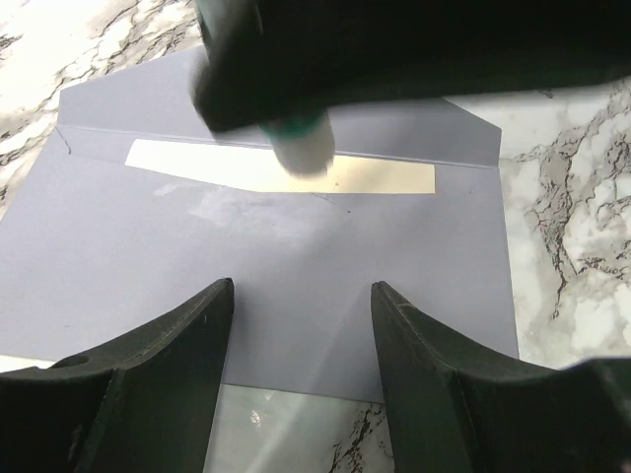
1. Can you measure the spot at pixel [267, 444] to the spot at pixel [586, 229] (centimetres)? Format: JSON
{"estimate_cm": 16.0}
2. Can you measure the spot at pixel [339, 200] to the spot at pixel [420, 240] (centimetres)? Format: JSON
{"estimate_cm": 4.0}
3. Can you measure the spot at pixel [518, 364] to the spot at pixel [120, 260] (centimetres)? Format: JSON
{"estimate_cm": 15.0}
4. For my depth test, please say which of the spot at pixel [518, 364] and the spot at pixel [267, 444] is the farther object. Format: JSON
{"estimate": "spot at pixel [267, 444]"}
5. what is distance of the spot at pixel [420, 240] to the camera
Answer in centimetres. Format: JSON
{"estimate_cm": 16.6}
